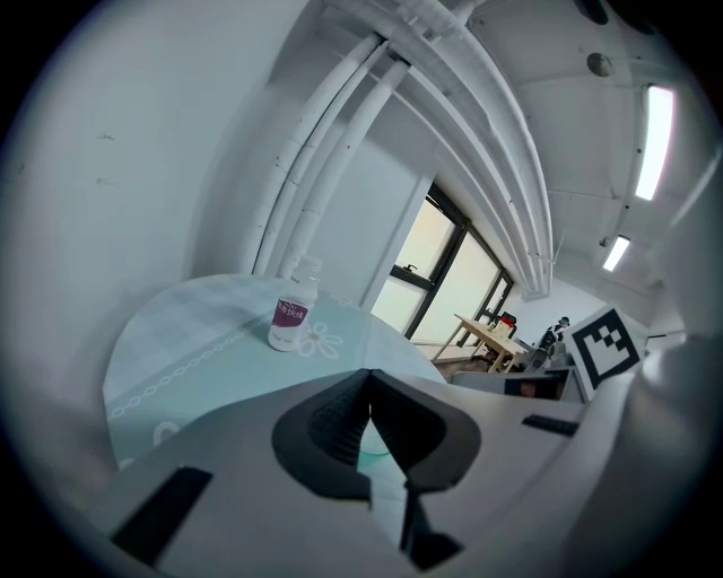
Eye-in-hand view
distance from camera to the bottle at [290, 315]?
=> 11.4 in
